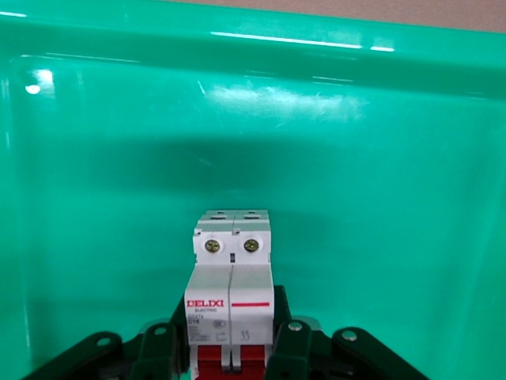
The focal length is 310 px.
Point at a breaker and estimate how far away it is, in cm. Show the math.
Location: (229, 294)
Edges: (184, 294), (273, 294)
Size in the image = 273 - 184 = 89 px
Real size ≈ 3.6 cm
Distance from the camera = focal length · real size / size in the image = 310 · 3.6 / 89 = 12.5 cm
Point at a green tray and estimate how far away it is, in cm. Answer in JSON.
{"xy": [152, 114], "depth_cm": 16.9}
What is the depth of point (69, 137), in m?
0.173
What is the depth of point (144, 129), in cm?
17.1
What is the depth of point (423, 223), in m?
0.181
